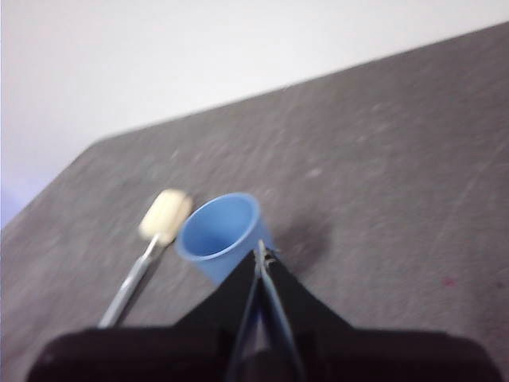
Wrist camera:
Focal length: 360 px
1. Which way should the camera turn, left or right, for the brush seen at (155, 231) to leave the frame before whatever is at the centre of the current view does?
right
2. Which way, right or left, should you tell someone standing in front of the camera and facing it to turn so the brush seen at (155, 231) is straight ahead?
right
